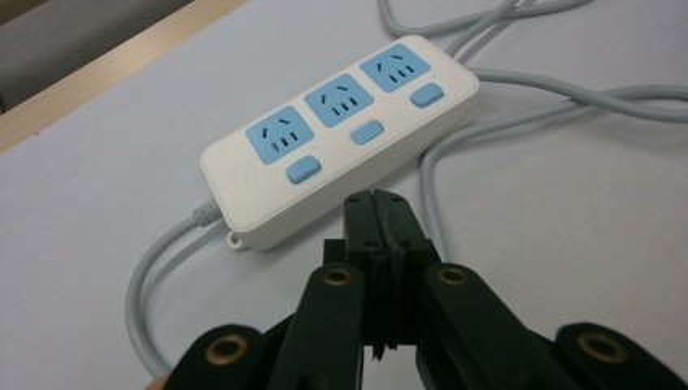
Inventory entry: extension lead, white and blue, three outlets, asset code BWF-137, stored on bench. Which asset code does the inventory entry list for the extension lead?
The asset code listed is BWF-137.
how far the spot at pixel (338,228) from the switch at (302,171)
Roughly 4.2 cm
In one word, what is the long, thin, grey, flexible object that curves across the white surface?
Cable
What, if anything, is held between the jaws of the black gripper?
Nothing
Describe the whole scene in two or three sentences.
A white power strip with three blue socket panels and three blue switches lies on a white surface. A grey cable leaves one end, and more grey cable loops across the right side. A black gripper with its jaws together reaches in from the bottom, and a wooden edge shows at the top left.
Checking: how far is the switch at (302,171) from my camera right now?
Roughly 19.3 cm
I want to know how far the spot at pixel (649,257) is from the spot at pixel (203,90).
Roughly 31.5 cm
